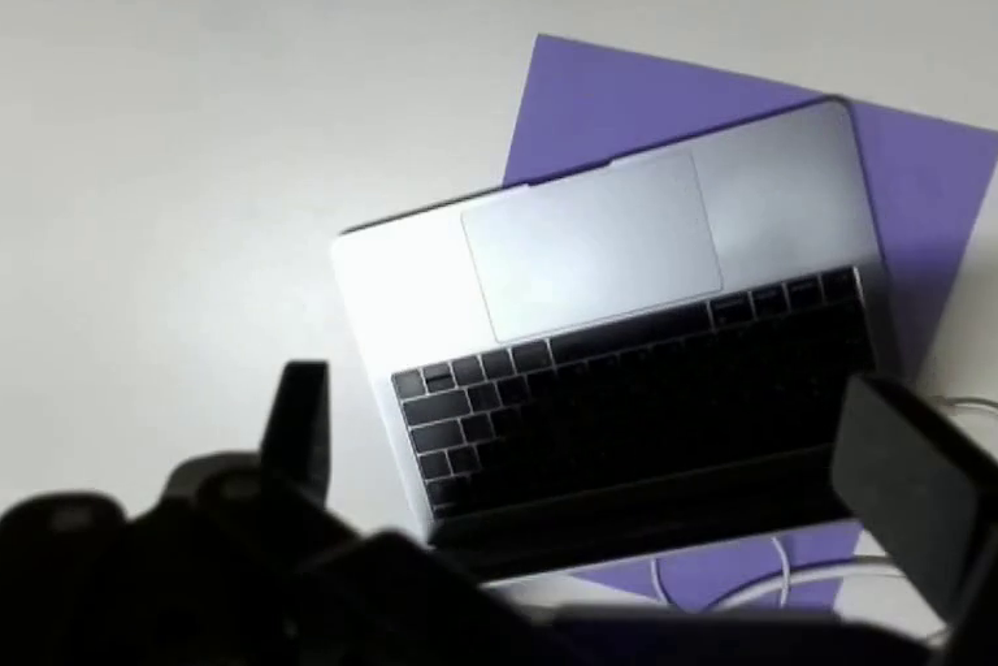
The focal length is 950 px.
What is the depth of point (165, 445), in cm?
64.9
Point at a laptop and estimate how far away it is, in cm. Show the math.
Position in the image: (617, 315)
Endpoints: (386, 431), (885, 294)
Size in pixels = √((885 - 386)² + (431 - 294)²) = 517 px
True size ≈ 30.3 cm
Distance from the camera = focal length · true size / size in pixels = 950 · 30.3 / 517 = 55.7 cm
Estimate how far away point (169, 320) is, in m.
0.626
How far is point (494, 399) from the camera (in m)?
0.589
